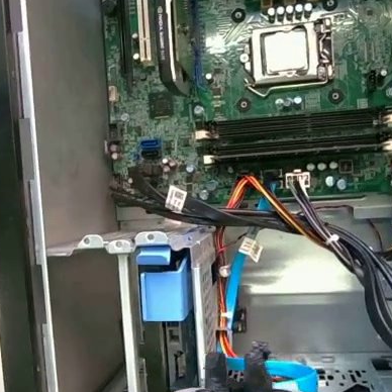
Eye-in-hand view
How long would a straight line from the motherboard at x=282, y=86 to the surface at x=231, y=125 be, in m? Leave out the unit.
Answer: 0.053
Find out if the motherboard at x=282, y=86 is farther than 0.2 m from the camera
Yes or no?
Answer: Yes
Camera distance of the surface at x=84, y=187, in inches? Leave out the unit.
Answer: 12.3
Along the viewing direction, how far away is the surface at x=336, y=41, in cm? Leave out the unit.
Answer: 32.6
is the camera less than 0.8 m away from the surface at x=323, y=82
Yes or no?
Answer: Yes
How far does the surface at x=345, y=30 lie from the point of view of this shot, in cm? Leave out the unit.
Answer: 32.4
